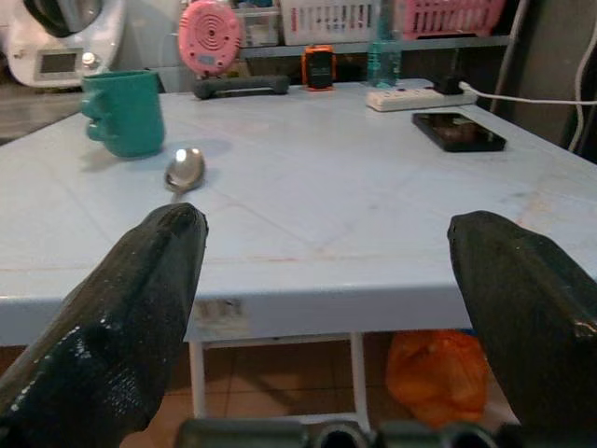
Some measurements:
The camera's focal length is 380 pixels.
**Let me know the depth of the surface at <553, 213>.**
0.304 m

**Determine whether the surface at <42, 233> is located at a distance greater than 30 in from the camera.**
no

